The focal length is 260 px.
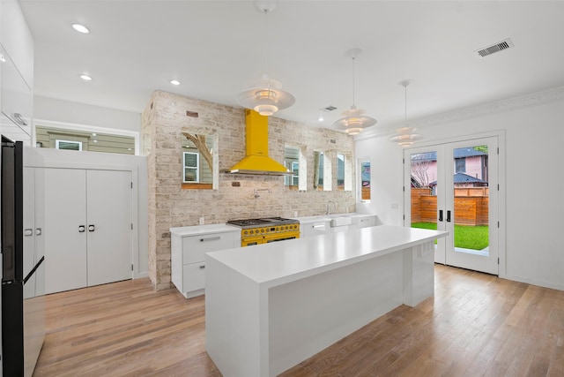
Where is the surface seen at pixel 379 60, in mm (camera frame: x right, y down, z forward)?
(1139, -1494, 3047)

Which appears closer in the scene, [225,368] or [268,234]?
[225,368]

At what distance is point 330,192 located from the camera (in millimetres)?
6258

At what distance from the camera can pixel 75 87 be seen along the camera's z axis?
3.82 metres

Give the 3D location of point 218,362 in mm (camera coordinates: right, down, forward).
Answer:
(-516, 1423, 2135)

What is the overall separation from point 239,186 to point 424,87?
3350 millimetres

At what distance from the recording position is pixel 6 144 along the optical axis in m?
1.68

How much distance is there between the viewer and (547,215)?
391 centimetres

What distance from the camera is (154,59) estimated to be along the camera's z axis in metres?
3.03

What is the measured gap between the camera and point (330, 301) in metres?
2.42

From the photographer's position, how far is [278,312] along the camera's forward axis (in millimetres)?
2045

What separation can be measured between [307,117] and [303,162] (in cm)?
105

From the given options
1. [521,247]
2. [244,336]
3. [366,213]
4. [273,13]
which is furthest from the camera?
[366,213]

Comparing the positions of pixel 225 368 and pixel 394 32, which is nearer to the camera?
pixel 225 368

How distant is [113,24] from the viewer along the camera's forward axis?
2.41m

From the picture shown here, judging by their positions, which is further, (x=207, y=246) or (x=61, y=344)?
(x=207, y=246)

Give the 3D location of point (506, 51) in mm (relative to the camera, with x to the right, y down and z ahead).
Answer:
(2441, -1487, 2836)

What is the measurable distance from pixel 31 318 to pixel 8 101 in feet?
5.29

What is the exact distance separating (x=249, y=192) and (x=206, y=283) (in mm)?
2725

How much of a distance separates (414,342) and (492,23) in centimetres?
304

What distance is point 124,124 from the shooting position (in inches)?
191

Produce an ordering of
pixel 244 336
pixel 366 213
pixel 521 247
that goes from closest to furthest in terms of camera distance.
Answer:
pixel 244 336, pixel 521 247, pixel 366 213

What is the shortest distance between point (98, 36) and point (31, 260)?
7.02 feet
